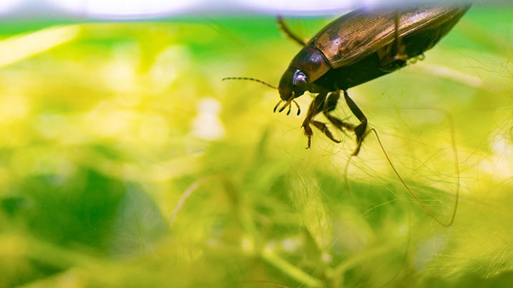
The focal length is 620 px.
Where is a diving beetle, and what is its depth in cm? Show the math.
Position in the image: (359, 57)
Edges: (275, 108), (468, 3)
Span in the image = sqrt((468 - 275)**2 + (108 - 3)**2) = 220 px
Actual span ~ 3.0 cm
Depth = focal length * actual span / span in the image = 620 * 3.0 / 220 = 8.5 cm
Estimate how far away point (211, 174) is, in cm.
9.2
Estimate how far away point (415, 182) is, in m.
0.088
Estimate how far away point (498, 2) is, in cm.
9.4
